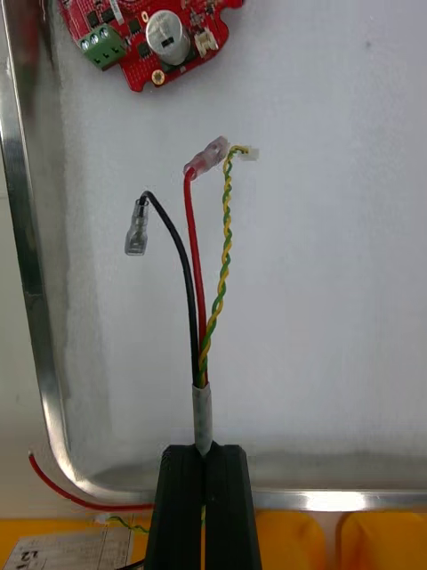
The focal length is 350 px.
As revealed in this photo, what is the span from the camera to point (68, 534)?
218mm

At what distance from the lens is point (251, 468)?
7.72 inches

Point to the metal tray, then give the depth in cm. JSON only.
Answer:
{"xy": [28, 266], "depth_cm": 16.6}

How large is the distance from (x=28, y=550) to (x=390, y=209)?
0.282 metres

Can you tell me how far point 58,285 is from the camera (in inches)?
7.17

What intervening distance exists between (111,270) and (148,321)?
34 mm

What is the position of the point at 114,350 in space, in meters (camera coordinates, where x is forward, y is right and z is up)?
(0.196, -0.051, -0.036)

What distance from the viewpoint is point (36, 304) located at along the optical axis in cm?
16.9

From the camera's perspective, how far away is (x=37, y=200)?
0.167 m

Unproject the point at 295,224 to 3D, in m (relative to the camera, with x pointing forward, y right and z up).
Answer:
(0.177, 0.045, 0.030)

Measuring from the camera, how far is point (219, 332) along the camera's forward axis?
0.190m

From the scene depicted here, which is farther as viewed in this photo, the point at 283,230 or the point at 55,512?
the point at 55,512

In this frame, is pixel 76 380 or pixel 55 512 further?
pixel 55 512

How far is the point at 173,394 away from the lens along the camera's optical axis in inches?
7.81

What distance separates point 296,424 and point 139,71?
0.656 ft

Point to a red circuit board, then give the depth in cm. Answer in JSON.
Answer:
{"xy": [152, 36], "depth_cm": 14.2}

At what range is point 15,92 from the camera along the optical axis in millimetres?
149

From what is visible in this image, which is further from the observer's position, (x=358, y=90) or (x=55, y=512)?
(x=55, y=512)

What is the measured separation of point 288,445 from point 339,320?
7.8 cm
